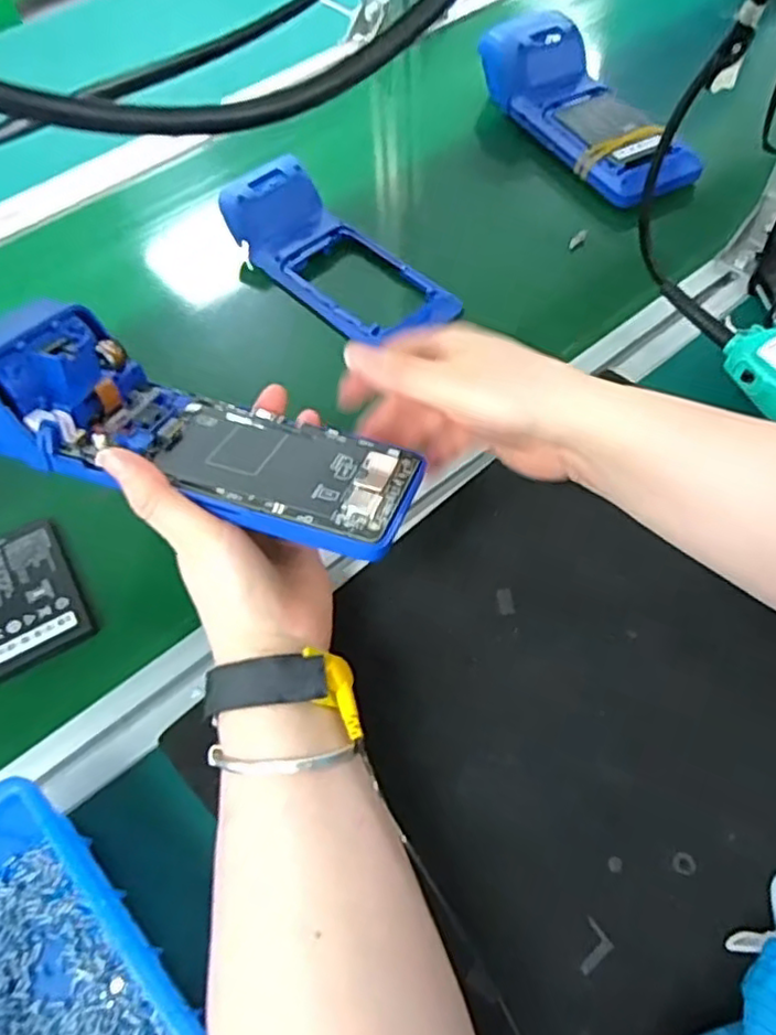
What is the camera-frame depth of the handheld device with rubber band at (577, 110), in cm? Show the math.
Edge pixels: (503, 22), (664, 195)
Physical size across the line of sight: about 19.4 cm
Apparent size = sqrt((664 - 503)^2 + (195 - 22)^2) = 236 px
Focal length: about 710 px
Depth = focal length * physical size / apparent size = 710 * 19.4 / 236 = 58.4 cm
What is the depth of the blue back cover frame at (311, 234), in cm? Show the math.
Edge pixels: (246, 174), (424, 327)
Physical size across the line of sight: about 17.5 cm
Apparent size = sqrt((424 - 246)^2 + (327 - 174)^2) = 235 px
Depth = focal length * physical size / apparent size = 710 * 17.5 / 235 = 52.9 cm
